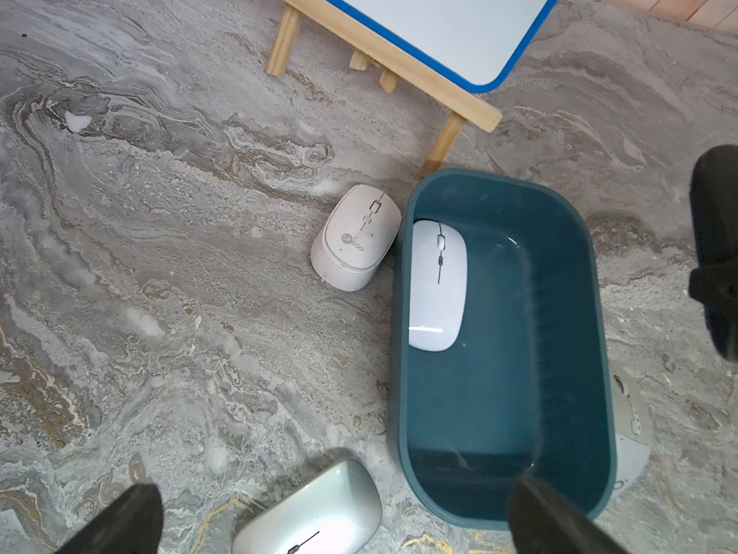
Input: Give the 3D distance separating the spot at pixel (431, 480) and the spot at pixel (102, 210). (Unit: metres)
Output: 0.332
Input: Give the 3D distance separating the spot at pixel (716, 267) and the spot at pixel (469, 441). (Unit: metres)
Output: 0.197
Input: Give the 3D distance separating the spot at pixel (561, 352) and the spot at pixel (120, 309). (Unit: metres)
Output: 0.359
